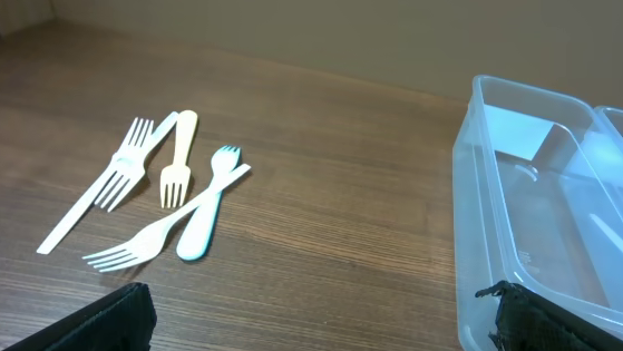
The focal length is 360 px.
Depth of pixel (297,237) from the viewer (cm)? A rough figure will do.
~32 cm

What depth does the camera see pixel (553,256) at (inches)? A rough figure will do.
~13 in

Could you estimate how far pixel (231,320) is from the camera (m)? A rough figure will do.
~0.25 m

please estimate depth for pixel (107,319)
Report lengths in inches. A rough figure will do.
~3 in

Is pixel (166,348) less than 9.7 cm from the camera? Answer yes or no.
no

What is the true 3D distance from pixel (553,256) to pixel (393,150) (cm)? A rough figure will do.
~20 cm

